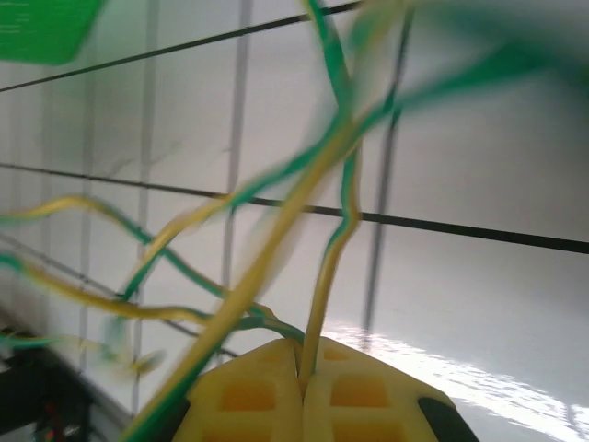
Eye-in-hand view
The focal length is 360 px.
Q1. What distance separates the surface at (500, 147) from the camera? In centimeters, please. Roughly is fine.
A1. 14 centimeters.

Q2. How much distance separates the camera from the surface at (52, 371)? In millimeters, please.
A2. 403 millimeters.

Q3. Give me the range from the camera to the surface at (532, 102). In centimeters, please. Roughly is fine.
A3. 13 centimeters.

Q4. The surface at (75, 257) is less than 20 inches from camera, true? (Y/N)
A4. Y.

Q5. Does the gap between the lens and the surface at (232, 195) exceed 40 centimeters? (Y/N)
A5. N.

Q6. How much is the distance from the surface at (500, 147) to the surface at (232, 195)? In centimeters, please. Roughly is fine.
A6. 15 centimeters.

